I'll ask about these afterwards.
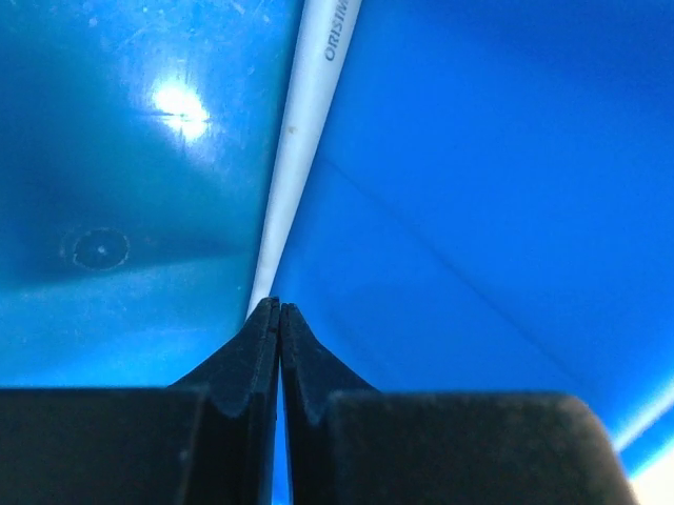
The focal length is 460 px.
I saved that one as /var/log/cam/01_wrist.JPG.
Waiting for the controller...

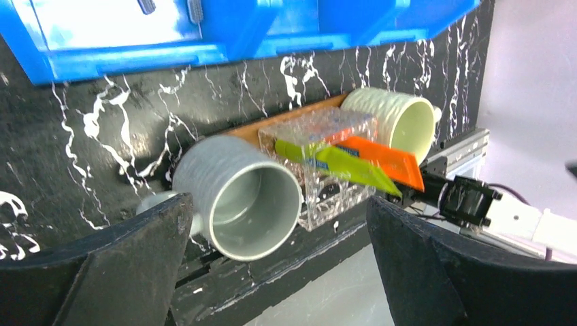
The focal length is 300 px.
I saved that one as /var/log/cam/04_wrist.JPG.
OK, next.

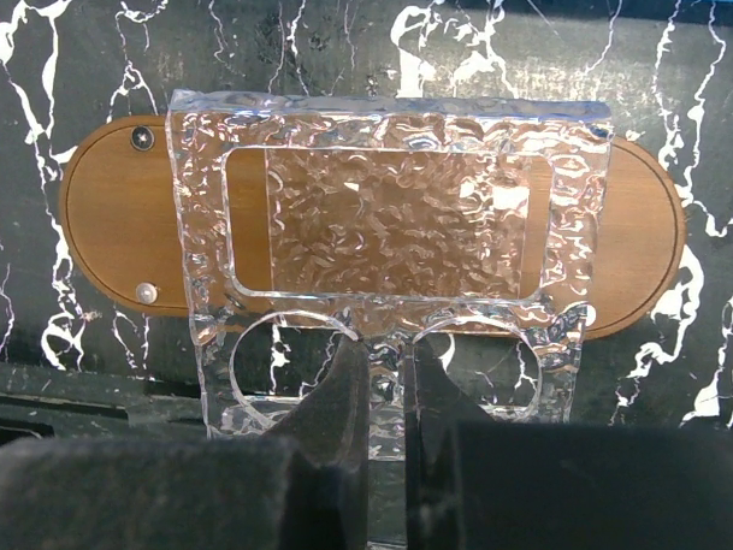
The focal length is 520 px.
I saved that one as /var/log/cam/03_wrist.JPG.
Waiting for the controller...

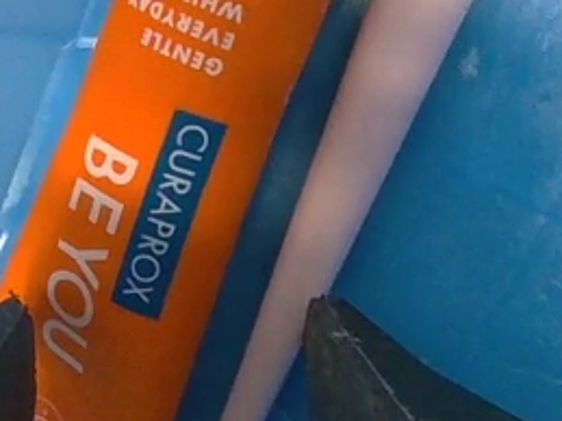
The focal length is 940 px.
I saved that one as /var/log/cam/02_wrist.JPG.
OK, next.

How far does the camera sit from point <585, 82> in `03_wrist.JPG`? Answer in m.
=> ~0.253 m
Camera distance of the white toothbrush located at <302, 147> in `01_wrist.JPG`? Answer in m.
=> ~0.138 m
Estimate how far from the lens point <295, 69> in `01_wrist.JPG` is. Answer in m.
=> ~0.126 m
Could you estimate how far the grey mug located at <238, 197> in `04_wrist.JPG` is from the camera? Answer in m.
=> ~0.329 m
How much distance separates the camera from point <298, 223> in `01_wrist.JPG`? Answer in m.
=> ~0.154 m
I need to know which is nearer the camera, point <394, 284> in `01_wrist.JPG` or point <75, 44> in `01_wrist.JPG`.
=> Point <75, 44> in `01_wrist.JPG`
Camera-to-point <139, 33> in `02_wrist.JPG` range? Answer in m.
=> ~0.129 m
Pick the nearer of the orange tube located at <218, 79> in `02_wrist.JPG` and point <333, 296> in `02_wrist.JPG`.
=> The orange tube located at <218, 79> in `02_wrist.JPG`
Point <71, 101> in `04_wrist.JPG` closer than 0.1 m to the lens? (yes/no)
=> No
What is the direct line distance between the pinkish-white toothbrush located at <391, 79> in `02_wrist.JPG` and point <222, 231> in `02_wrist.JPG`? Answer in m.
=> ~0.034 m
